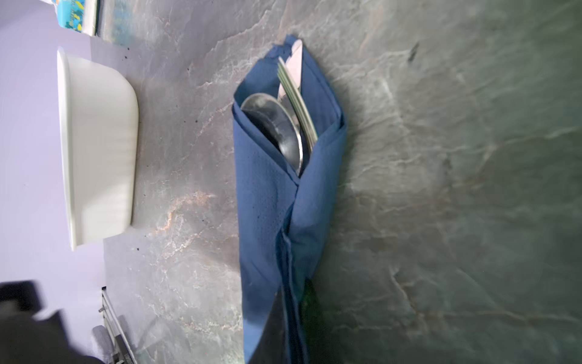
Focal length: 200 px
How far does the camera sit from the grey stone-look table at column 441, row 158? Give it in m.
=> ~0.065 m.
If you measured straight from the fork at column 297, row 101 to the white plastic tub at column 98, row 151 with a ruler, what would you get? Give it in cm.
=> ~28.1 cm.
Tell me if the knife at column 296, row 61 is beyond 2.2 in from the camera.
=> Yes.
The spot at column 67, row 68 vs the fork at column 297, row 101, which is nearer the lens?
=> The fork at column 297, row 101.
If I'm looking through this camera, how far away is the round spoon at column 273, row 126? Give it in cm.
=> ~10.3 cm.
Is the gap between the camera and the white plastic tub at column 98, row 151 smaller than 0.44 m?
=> Yes.
